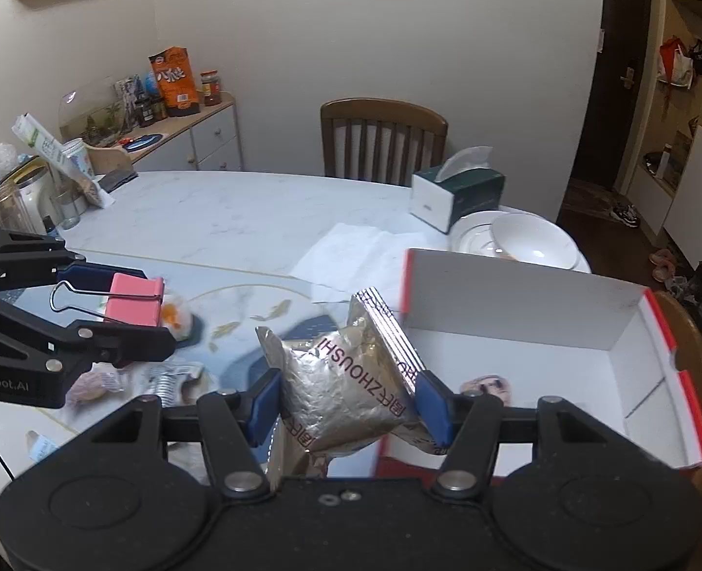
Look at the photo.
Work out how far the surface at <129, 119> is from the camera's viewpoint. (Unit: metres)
0.986 m

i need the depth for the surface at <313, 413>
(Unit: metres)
0.126 m

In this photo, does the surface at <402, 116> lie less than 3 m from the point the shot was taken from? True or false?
True

